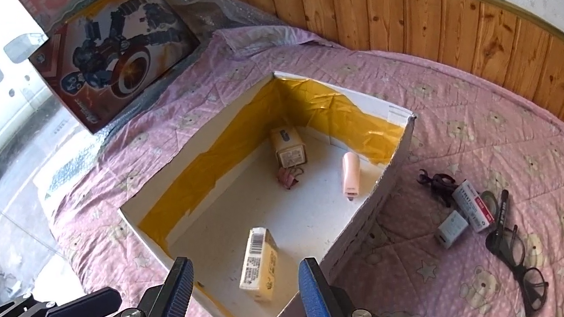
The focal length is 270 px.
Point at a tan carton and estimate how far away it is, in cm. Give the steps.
Position in the image: (289, 145)
Edge pixels: (281, 127), (296, 166)
Apparent span = √((296 − 281)² + (166 − 127)²) = 42 px
Physical span ≈ 6.4 cm
Depth = focal length × physical span ÷ apparent span = 270 × 6.4 ÷ 42 = 41.1 cm
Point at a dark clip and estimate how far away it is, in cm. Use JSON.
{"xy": [437, 184], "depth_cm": 31.2}
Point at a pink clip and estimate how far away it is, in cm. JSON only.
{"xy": [289, 178], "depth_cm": 39.6}
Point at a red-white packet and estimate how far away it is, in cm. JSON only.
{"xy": [474, 204], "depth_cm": 24.9}
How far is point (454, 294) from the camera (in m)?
0.234
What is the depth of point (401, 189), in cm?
34.0
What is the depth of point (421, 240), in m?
0.289
